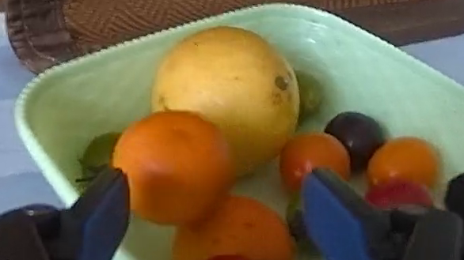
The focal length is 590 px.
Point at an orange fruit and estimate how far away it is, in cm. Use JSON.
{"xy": [173, 156], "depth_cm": 16.7}
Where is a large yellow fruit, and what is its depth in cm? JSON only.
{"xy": [226, 73], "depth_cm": 22.9}
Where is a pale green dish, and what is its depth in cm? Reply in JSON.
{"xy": [81, 99], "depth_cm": 23.5}
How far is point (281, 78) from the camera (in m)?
0.235
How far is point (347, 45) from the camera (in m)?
0.294
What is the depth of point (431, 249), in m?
0.086
